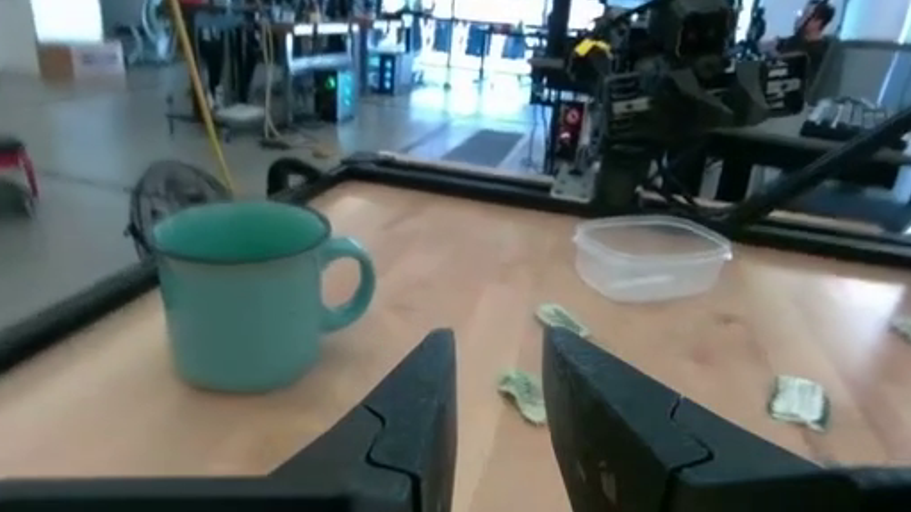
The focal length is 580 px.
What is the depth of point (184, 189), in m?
1.71
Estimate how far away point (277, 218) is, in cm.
41.0
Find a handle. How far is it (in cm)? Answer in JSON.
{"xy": [339, 248], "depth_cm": 39.1}
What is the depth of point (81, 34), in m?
4.87
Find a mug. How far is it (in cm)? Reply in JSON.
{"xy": [268, 339], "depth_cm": 35.0}
